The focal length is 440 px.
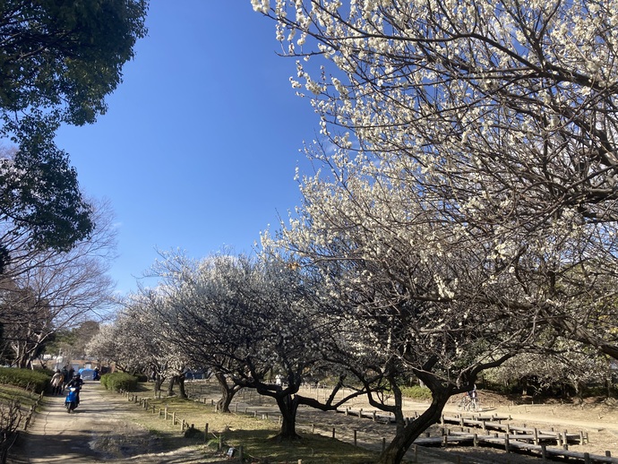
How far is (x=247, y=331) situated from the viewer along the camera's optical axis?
52.2ft

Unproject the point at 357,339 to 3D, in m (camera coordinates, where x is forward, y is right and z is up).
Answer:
(12.20, 1.34, -2.96)

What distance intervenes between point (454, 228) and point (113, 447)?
50.6 ft

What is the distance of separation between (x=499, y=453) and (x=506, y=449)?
41 cm

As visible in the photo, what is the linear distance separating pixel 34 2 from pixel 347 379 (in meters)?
15.9

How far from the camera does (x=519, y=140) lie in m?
5.23

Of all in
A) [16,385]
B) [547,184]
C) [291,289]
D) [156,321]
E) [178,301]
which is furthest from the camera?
[16,385]

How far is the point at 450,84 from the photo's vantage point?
224 inches

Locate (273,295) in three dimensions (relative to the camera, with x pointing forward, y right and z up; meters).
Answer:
(15.65, -1.25, -2.22)

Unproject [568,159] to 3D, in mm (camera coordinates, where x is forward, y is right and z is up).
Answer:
(6055, 3532, 982)

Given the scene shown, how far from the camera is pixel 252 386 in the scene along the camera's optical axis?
53.2 feet

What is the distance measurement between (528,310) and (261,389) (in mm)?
11743

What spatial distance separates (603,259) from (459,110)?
125 inches

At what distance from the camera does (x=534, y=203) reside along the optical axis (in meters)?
5.32

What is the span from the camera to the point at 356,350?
12742mm

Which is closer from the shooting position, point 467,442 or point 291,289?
point 291,289

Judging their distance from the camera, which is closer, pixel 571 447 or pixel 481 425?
pixel 571 447

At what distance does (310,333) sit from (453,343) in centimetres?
493

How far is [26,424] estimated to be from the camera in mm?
16688

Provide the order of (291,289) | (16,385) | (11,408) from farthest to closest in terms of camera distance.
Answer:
(16,385), (291,289), (11,408)

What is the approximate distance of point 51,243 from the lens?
1120 centimetres

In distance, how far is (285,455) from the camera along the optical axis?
14.2 meters

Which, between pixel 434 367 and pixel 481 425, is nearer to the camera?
pixel 434 367
